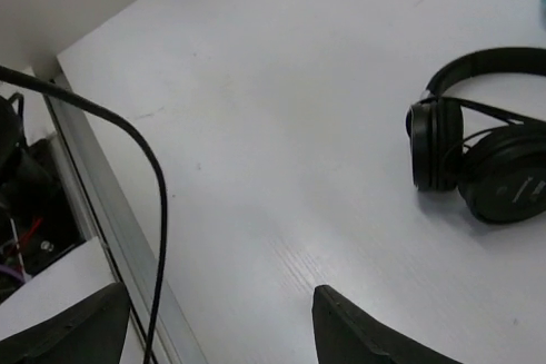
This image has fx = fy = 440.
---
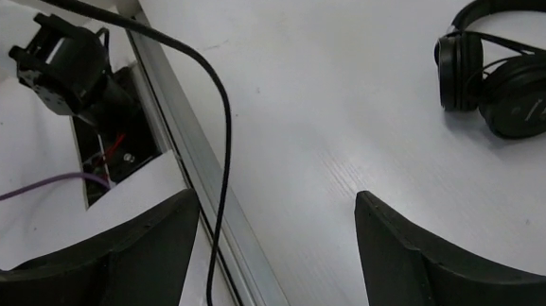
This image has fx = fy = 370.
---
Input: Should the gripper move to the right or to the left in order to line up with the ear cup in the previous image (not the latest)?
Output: right
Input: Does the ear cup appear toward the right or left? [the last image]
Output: right
